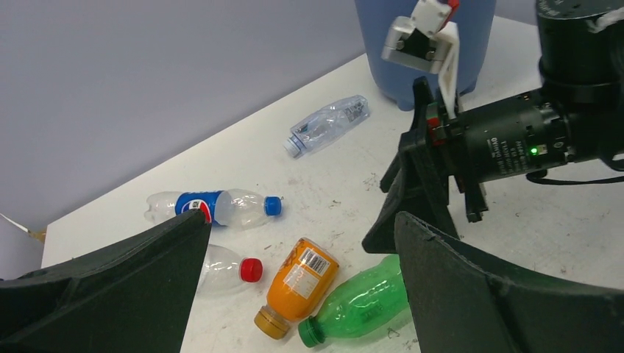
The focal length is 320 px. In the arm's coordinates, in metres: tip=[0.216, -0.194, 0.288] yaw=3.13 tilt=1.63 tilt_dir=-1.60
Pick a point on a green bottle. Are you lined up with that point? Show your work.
Green bottle: at (367, 301)
Spot straight below the gripper: below the image
Error right in the image ≈ 0.009 m
Error up in the image ≈ 0.053 m
Image right, in the arm's axes = (cos(yaw), sin(yaw)) = (cos(3.13), sin(3.13)) = (-1.000, 0.012)
Image up, in the arm's axes = (-sin(yaw), cos(yaw)) = (-0.012, -1.000)
Move = error right * image right + error up * image up = 0.009 * (-1.000, 0.012) + 0.053 * (-0.012, -1.000) = (-0.010, -0.053) m
Target = tip + move = (0.216, -0.194) + (-0.010, -0.053) = (0.206, -0.247) m
Distance to move = sqrt((-0.010)^2 + (-0.053)^2) = 0.054 m
Lined up (within 0.02 m)? 0.054 >= 0.02, so no
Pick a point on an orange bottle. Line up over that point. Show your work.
Orange bottle: at (308, 270)
Spot straight below the gripper: below the image
Error right in the image ≈ -0.053 m
Error up in the image ≈ 0.089 m
Image right, in the arm's axes = (cos(yaw), sin(yaw)) = (cos(3.13), sin(3.13)) = (-1.000, 0.012)
Image up, in the arm's axes = (-sin(yaw), cos(yaw)) = (-0.012, -1.000)
Move = error right * image right + error up * image up = -0.053 * (-1.000, 0.012) + 0.089 * (-0.012, -1.000) = (0.052, -0.090) m
Target = tip + move = (0.216, -0.194) + (0.052, -0.090) = (0.268, -0.284) m
Distance to move = sqrt(0.052^2 + (-0.090)^2) = 0.104 m
Lined up before moving (within 0.02 m)? 0.104 >= 0.02, so no
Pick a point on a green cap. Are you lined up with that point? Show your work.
Green cap: at (313, 337)
Spot straight below the gripper: below the image
Error right in the image ≈ -0.056 m
Error up in the image ≈ 0.024 m
Image right, in the arm's axes = (cos(yaw), sin(yaw)) = (cos(3.13), sin(3.13)) = (-1.000, 0.012)
Image up, in the arm's axes = (-sin(yaw), cos(yaw)) = (-0.012, -1.000)
Move = error right * image right + error up * image up = -0.056 * (-1.000, 0.012) + 0.024 * (-0.012, -1.000) = (0.056, -0.025) m
Target = tip + move = (0.216, -0.194) + (0.056, -0.025) = (0.272, -0.219) m
Distance to move = sqrt(0.056^2 + (-0.025)^2) = 0.061 m
Lined up (within 0.02 m)? 0.061 >= 0.02, so no
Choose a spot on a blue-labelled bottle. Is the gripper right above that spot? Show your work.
Blue-labelled bottle: at (235, 207)
Spot straight below the gripper: below the image
Error right in the image ≈ -0.182 m
Error up in the image ≈ 0.223 m
Image right, in the arm's axes = (cos(yaw), sin(yaw)) = (cos(3.13), sin(3.13)) = (-1.000, 0.012)
Image up, in the arm's axes = (-sin(yaw), cos(yaw)) = (-0.012, -1.000)
Move = error right * image right + error up * image up = -0.182 * (-1.000, 0.012) + 0.223 * (-0.012, -1.000) = (0.179, -0.225) m
Target = tip + move = (0.216, -0.194) + (0.179, -0.225) = (0.395, -0.419) m
Distance to move = sqrt(0.179^2 + (-0.225)^2) = 0.288 m
Lined up (within 0.02 m)? 0.288 >= 0.02, so no
